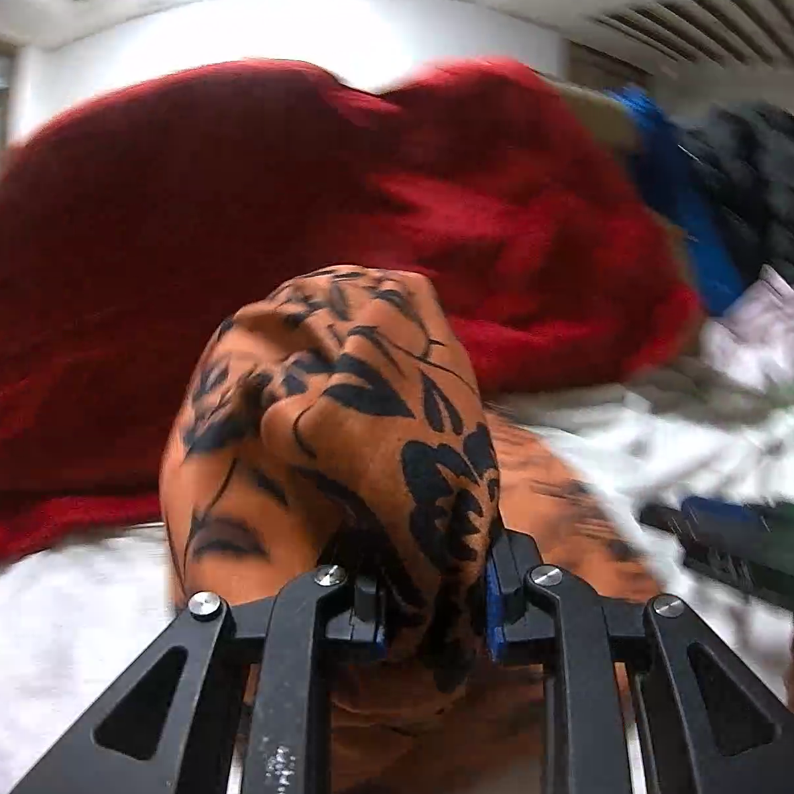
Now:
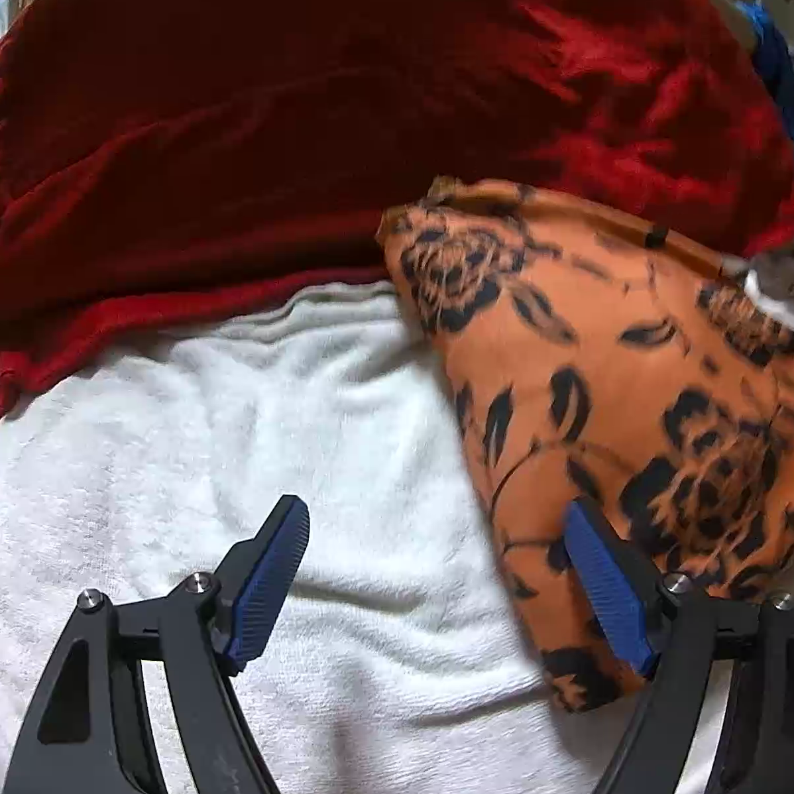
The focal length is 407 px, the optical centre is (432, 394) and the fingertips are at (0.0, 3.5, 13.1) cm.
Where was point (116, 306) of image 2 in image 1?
[66, 504]
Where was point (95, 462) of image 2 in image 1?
[59, 619]
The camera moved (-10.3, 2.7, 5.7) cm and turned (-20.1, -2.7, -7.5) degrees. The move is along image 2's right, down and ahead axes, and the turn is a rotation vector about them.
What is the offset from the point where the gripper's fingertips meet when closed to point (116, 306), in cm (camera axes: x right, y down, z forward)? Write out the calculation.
Same point in image 1: (66, 504)
Lens distortion: too large to triangulate
Estimated depth ≈ 22.7 cm
Right of the camera ≈ -23.3 cm
Down from the camera ≈ -6.5 cm
From the fingertips = (right, down, depth) − fingertips = (-23.3, -6.5, 22.7) − (0.0, 3.5, 13.1) = (-23.3, -10.0, 9.6) cm
Between the fingers? no
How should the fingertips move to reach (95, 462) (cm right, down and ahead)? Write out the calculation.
Same point in image 1: (59, 619)
Lens distortion: too large to triangulate
Estimated depth ≈ 17.7 cm
Right of the camera ≈ -20.0 cm
Down from the camera ≈ 4.0 cm
From the fingertips = (right, down, depth) − fingertips = (-20.0, 4.0, 17.7) − (0.0, 3.5, 13.1) = (-20.0, 0.5, 4.6) cm
Between the fingers? no
